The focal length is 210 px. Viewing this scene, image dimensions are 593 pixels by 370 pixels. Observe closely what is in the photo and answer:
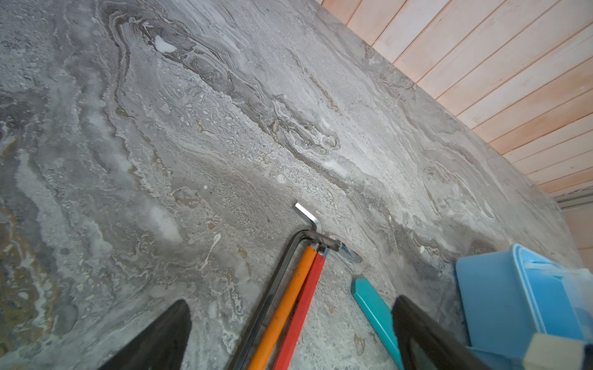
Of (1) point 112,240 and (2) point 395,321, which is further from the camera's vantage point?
(1) point 112,240

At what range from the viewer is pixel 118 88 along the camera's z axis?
0.186 m

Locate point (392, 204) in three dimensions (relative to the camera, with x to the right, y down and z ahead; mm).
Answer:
(142, 19, 292)

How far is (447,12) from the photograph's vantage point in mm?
397

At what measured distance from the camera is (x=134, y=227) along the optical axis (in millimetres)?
155

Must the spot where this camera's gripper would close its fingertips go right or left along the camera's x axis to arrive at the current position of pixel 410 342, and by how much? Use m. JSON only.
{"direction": "right", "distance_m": 0.047}

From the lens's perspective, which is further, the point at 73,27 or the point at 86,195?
the point at 73,27

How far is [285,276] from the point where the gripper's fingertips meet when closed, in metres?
0.099

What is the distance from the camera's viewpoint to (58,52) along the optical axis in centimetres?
17.5

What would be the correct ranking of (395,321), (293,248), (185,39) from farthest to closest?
(185,39), (293,248), (395,321)

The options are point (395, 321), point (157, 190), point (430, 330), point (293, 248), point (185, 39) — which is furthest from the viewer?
point (185, 39)

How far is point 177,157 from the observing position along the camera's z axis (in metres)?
0.187

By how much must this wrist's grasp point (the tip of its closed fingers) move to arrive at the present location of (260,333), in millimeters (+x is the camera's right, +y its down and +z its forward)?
(-23, 55, 71)

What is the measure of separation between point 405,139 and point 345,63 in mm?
167

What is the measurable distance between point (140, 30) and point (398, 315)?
1.033 ft

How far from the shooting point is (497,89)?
0.477 metres

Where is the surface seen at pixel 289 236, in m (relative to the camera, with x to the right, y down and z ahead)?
(-0.002, 0.043, 0.207)

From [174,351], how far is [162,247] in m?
0.094

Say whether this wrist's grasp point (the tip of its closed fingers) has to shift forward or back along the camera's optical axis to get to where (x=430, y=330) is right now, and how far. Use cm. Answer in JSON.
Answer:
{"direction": "back", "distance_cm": 2.4}

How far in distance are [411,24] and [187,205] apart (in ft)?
1.726

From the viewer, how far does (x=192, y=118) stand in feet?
0.677

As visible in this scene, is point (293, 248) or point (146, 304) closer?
point (146, 304)

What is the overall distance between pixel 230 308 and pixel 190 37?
0.273 metres

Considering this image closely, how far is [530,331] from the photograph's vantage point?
21.2 centimetres

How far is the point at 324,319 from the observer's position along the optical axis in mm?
192

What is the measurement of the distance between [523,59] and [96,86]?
0.710 metres

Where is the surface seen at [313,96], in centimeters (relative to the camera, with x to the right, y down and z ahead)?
(3.2, -12.5, 29.9)
